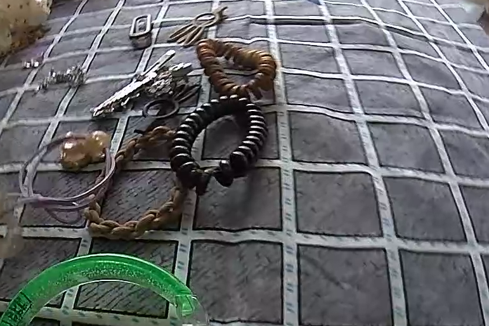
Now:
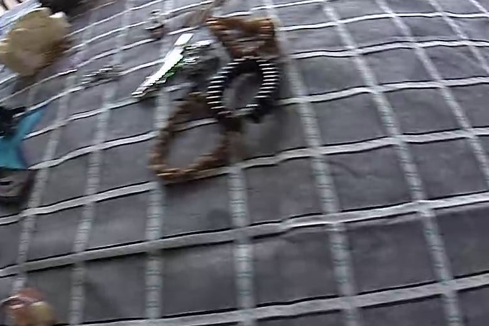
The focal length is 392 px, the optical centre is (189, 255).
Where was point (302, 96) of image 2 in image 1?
[287, 160]
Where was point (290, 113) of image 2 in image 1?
[267, 180]
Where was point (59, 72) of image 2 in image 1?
[22, 63]
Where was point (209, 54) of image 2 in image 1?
[189, 80]
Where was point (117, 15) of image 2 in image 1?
[104, 11]
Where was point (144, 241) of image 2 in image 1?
[56, 306]
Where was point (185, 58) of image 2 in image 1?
[161, 79]
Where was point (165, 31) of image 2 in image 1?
[149, 41]
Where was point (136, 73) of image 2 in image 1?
[102, 85]
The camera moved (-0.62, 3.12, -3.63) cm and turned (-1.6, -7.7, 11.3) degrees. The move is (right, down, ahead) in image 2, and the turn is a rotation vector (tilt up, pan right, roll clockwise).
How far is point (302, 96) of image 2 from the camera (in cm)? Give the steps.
In image 1: (287, 160)
Lens distortion: too large to triangulate
Estimated depth ≈ 20.2 cm
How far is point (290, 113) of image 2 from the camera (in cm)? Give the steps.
In image 1: (267, 180)
Lens distortion: too large to triangulate
Estimated depth ≈ 20.0 cm
